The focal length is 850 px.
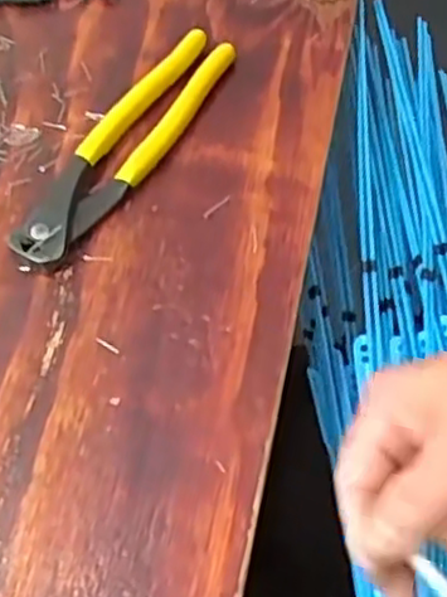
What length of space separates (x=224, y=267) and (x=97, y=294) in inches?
2.43

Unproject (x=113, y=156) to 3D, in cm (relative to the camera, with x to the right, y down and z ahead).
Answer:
(-5.6, -7.3, 42.7)

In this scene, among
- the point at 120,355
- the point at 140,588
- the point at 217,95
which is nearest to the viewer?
the point at 140,588

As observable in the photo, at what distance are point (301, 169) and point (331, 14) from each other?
0.116 metres

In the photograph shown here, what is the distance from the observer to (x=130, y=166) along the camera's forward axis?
0.420m

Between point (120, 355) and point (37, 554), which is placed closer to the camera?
point (37, 554)

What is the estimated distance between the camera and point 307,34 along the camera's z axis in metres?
0.473

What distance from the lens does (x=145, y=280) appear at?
1.313ft

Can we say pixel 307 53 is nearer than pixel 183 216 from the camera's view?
No

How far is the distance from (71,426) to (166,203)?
0.122 meters

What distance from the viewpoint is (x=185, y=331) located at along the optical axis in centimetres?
38.8

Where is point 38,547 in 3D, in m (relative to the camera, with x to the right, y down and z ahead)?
(-0.074, 0.099, 0.343)

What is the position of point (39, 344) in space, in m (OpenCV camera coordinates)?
(-0.084, 0.021, 0.386)

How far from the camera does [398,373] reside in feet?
1.078

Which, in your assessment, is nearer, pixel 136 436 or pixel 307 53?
pixel 136 436

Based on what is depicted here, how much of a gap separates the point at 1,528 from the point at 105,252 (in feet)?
0.441

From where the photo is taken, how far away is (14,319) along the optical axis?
0.392m

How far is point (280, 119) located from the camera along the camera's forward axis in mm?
449

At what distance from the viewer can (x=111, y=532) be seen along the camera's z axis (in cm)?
34.4

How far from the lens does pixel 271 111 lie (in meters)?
0.451

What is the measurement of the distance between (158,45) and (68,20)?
6.0 centimetres

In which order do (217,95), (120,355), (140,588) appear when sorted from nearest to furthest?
(140,588)
(120,355)
(217,95)

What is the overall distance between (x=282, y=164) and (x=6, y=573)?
9.16 inches
